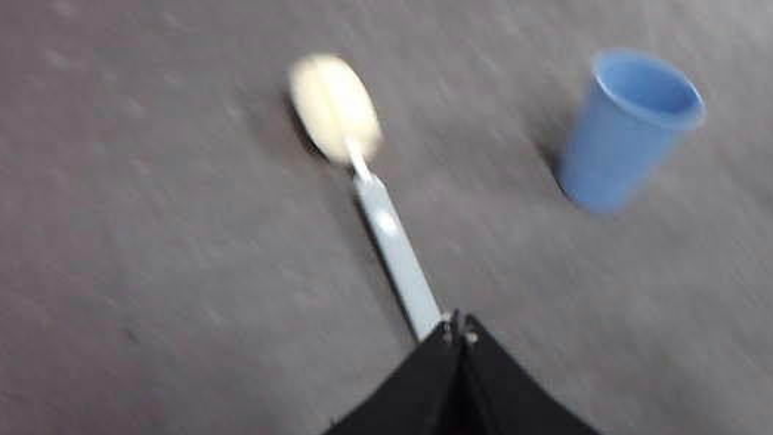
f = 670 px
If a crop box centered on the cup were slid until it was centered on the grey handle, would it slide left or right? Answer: left
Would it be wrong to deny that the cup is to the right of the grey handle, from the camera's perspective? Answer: yes
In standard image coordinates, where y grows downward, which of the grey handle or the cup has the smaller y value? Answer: the cup
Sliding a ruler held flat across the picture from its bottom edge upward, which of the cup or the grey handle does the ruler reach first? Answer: the grey handle
